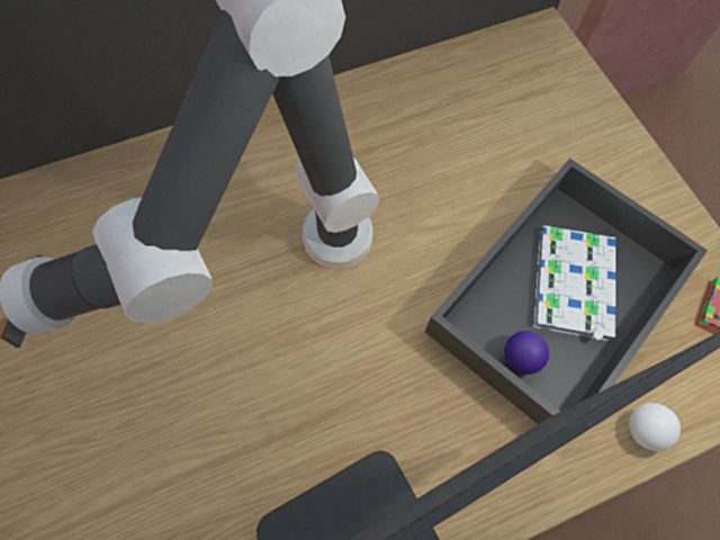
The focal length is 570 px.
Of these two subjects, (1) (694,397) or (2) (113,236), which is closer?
(2) (113,236)

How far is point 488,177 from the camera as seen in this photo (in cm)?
104.0

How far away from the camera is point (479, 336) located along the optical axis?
916 mm

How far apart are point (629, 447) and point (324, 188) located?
1.942 ft

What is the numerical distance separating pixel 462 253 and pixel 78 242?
653 mm

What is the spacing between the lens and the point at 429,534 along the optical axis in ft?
2.600

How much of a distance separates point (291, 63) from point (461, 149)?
613mm

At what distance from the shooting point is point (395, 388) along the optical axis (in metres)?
0.882

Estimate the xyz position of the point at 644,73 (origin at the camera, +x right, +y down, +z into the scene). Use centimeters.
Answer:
(109.4, -75.6, 220.5)

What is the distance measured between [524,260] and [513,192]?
0.441ft

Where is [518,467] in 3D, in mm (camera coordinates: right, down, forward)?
(98, 122, 355)

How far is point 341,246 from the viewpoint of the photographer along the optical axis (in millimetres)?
937

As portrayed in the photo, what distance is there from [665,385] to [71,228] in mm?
1006

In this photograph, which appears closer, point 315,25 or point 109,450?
point 315,25

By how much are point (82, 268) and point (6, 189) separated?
1.875ft

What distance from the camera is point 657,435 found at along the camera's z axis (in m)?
0.805

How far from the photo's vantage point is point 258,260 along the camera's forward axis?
963 mm

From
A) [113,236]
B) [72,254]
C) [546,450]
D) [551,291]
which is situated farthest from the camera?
[551,291]

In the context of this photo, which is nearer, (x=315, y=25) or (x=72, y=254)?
(x=315, y=25)

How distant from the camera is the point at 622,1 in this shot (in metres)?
1.743

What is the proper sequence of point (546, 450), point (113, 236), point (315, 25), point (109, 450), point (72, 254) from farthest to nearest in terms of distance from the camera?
1. point (109, 450)
2. point (72, 254)
3. point (113, 236)
4. point (315, 25)
5. point (546, 450)

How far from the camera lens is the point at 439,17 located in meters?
1.103

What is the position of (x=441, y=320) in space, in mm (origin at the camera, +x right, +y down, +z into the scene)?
(121, 74, 850)
